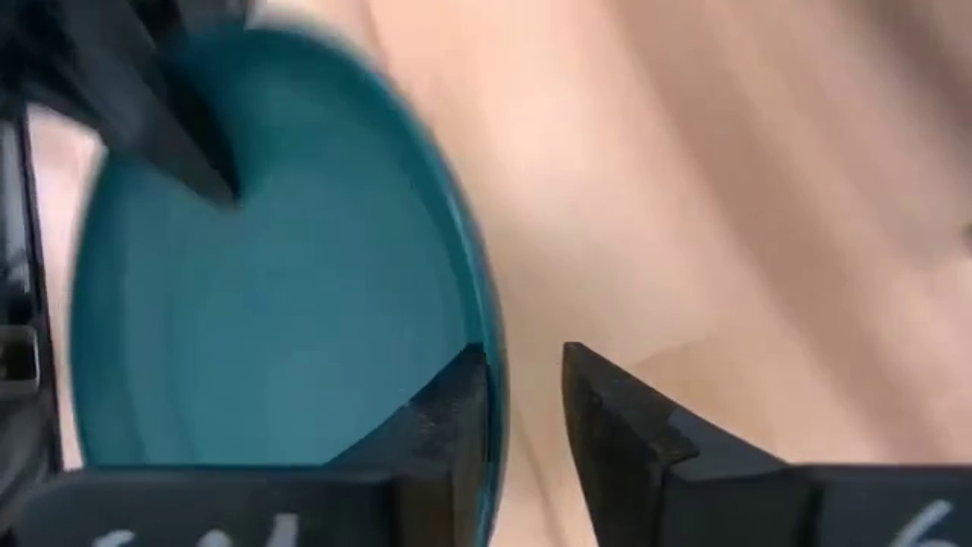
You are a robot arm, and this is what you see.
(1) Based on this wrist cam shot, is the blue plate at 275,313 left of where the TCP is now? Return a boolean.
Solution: true
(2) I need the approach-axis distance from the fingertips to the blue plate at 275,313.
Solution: 5.5cm
